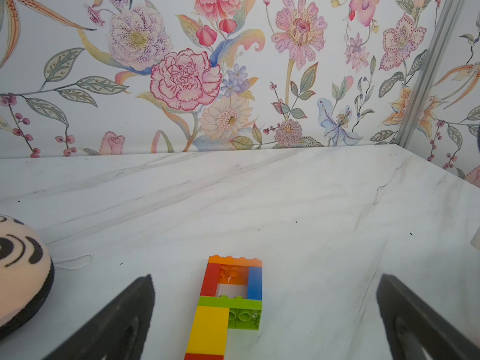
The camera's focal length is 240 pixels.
What forward advance puts the fingertips level with the lego letter @ (229, 306)? [meters]
Roughly 0.079 m
Can you confirm the lego letter @ (229, 306) lies to the right of the end effector? Write 1 for yes and 0 for no.
0
